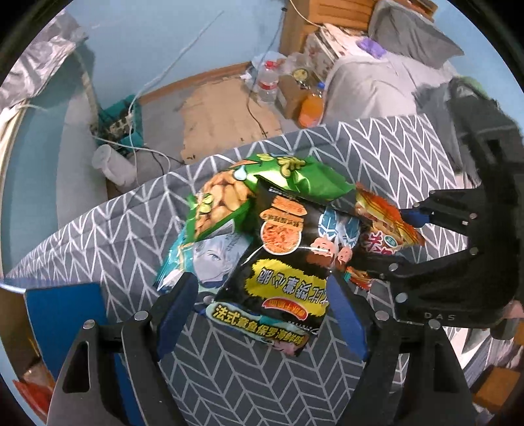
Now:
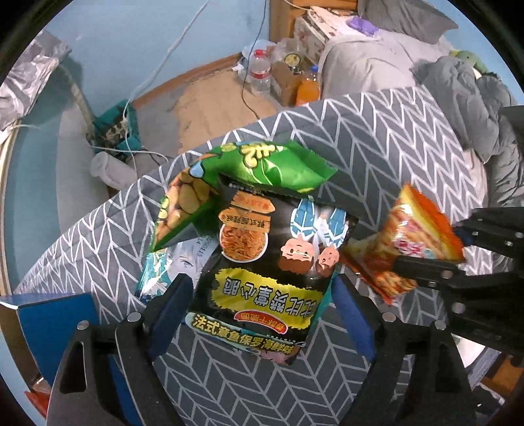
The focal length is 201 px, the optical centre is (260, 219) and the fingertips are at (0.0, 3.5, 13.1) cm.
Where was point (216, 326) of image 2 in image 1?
[236, 316]
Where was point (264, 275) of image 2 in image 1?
[294, 267]
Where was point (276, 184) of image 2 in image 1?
[305, 193]
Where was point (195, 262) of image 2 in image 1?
[223, 256]
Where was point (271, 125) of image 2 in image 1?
[293, 140]
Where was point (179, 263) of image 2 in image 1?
[207, 257]
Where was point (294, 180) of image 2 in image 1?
[321, 191]
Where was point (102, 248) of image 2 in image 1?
[118, 238]
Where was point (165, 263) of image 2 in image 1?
[192, 256]
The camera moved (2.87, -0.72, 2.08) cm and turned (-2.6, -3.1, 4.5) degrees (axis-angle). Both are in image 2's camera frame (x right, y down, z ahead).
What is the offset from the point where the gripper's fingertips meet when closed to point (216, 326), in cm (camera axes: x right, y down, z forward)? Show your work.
Same point in image 1: (236, 316)
Lens distortion: too large to triangulate
Estimated depth ≈ 13.8 cm
Right of the camera ≈ -3.4 cm
Down from the camera ≈ 8.2 cm
From the fingertips = (right, down, depth) - fingertips = (-3.4, 8.2, 13.8) - (0.0, 3.5, 13.1) = (-3.4, 4.7, 0.7) cm
Would the fingertips close on that exact spot? no
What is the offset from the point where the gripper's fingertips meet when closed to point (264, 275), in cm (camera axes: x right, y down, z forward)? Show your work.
Same point in image 1: (294, 267)
Lens distortion: small
Corrected for the turn = (294, 267) rotated by (2.6, 3.1, -4.5) degrees = (308, 255)
Parallax in x = 308 - 264 = 44 px
Pixels from centre = 308 - 260 = 48 px
Depth = (focal length · move right - pixels from centre · move ahead) / parallax = (201 · 2.87 - 48 · 2.08) / 44 = (576.87 - 99.84) / 44 = 477.03 / 44 = 10.8 cm
Right of the camera = (x - centre x) · depth / focal length = (264 - 260) · 10.8 / 201 = 0.2 cm
Down from the camera = (y - centre y) · depth / focal length = (275 - 219) · 10.8 / 201 = 3.0 cm
From the fingertips = (right, down, depth) - fingertips = (0.2, 3.0, 10.8) - (0.0, 3.5, 13.1) = (0.2, -0.5, -2.3) cm
Would the fingertips close on that exact spot? yes
